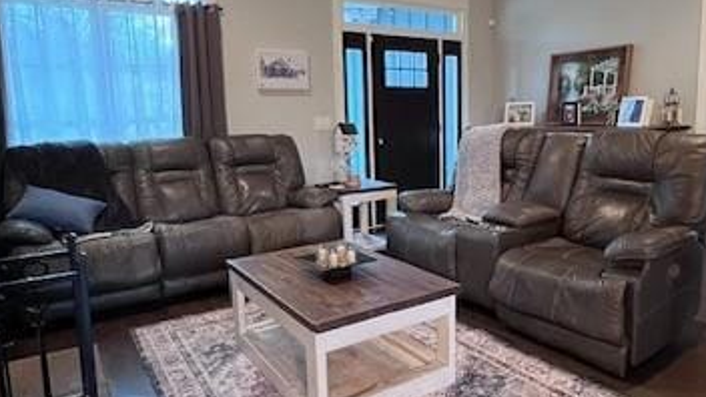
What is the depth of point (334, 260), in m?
2.32
